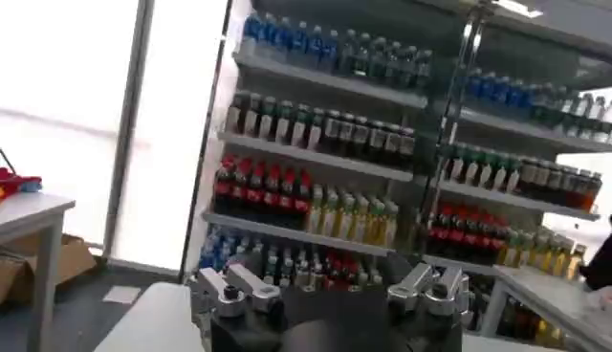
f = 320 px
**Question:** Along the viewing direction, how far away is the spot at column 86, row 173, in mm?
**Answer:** About 1958 millimeters.

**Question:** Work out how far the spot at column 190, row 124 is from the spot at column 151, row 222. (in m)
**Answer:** About 0.666 meters.

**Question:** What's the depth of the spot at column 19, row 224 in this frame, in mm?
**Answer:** About 788 millimeters.

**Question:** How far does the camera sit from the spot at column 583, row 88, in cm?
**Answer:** About 179.4 centimeters.

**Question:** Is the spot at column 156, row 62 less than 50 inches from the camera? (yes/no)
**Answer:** No.

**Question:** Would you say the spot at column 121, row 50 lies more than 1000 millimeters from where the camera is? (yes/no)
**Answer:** Yes.

